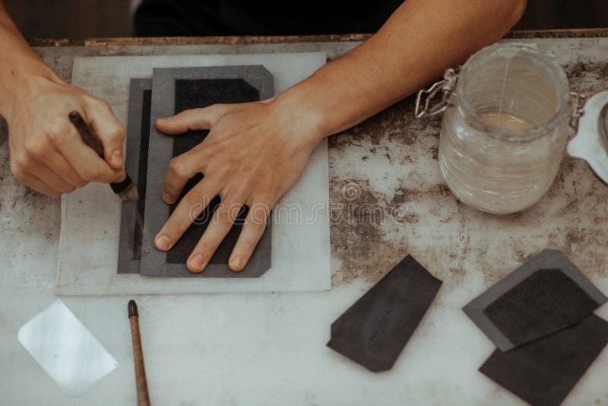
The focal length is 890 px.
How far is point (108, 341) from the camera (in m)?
0.873
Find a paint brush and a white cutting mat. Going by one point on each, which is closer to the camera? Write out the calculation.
Paint brush: pixel (97, 147), depth ≈ 83.2 cm
White cutting mat: pixel (105, 207), depth ≈ 92.4 cm
Compare the depths: 83.2 < 92.4
Answer: paint brush
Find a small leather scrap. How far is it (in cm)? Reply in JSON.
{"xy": [384, 316], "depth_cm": 87.6}
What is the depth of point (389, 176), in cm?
93.4
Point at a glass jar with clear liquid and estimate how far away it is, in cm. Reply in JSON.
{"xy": [501, 127], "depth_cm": 82.0}
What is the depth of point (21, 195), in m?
0.931
